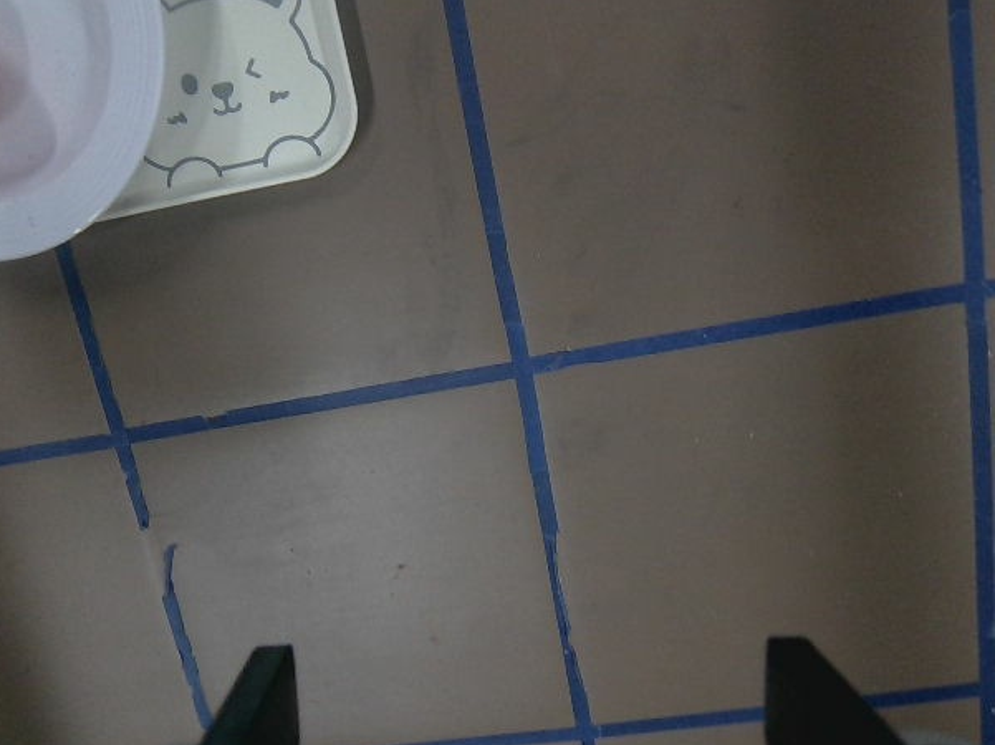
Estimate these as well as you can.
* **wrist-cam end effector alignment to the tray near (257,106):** Left by 12.3 cm, up by 17.3 cm
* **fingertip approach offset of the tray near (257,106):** 26.3 cm
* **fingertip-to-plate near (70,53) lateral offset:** Left by 22.3 cm
